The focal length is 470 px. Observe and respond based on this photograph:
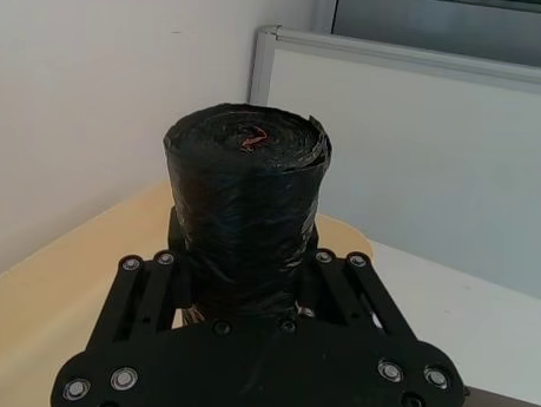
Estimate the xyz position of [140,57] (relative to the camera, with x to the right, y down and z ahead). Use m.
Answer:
(-0.144, -0.163, 0.501)

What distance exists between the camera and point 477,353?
0.49m

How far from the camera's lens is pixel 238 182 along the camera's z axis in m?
0.13

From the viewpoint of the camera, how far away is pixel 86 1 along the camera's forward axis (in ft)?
1.34

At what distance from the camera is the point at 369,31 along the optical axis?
31.88 inches

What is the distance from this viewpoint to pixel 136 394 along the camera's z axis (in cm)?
9.6

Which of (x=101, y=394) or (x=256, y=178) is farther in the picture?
(x=256, y=178)

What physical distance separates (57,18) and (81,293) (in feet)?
0.83

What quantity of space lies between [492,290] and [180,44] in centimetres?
49.5

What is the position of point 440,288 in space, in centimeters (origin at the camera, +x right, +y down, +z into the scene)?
(20.7, 10.4, 59.0)

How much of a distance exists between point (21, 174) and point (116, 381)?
36.5cm

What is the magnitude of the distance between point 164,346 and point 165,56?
0.49m

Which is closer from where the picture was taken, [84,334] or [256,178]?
[256,178]

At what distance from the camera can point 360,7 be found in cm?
80.1

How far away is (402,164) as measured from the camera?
69.4 cm

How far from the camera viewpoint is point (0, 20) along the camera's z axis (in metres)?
0.34

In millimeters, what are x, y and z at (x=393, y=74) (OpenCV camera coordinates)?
(170, -180, 653)

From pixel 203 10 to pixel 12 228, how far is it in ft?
1.16

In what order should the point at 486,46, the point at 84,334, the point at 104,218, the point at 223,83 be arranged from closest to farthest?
the point at 84,334 → the point at 104,218 → the point at 223,83 → the point at 486,46

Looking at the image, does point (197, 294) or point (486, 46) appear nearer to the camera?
point (197, 294)

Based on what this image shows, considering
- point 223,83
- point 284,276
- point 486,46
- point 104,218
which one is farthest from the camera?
point 486,46

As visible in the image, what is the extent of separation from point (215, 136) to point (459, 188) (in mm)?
601

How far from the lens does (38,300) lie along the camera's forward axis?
0.39 meters
